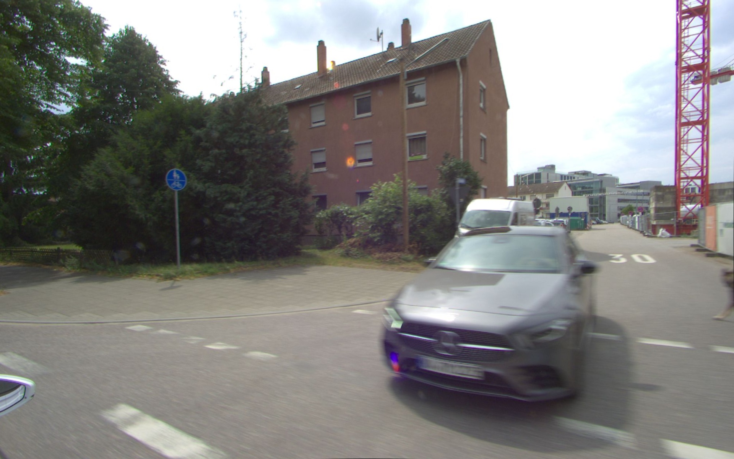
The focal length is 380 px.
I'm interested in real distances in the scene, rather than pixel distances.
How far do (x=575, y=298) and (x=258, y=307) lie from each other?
5.87 metres

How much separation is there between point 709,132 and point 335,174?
31.6 metres

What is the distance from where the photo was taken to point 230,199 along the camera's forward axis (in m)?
13.2

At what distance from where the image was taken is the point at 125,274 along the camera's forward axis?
458 inches

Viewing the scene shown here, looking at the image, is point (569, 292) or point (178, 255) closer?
point (569, 292)

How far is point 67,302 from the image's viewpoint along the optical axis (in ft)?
26.5

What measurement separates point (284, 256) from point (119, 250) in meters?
6.41

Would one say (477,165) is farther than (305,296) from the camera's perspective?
Yes

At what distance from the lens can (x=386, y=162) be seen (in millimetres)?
21334

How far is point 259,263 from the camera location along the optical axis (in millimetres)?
13327

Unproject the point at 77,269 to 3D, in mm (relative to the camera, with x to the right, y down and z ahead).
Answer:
(-10296, 1108, 13315)

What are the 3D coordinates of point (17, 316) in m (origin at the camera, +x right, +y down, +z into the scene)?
(-6.57, 1.45, 7.04)

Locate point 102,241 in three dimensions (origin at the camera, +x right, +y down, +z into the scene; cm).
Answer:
(-1092, 22, 1547)

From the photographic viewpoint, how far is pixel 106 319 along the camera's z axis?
22.3ft

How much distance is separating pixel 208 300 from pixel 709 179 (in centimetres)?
3974

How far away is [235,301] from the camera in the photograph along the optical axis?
26.2 feet

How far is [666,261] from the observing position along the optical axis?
13.7 m

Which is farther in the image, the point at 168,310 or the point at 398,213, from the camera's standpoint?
the point at 398,213

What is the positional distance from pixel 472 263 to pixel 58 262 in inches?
639

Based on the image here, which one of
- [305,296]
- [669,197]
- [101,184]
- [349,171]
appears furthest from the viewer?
[669,197]

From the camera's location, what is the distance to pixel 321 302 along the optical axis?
26.0 feet

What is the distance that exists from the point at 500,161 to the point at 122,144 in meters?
20.8

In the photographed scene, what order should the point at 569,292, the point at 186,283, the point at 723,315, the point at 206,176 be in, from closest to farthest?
the point at 569,292, the point at 723,315, the point at 186,283, the point at 206,176
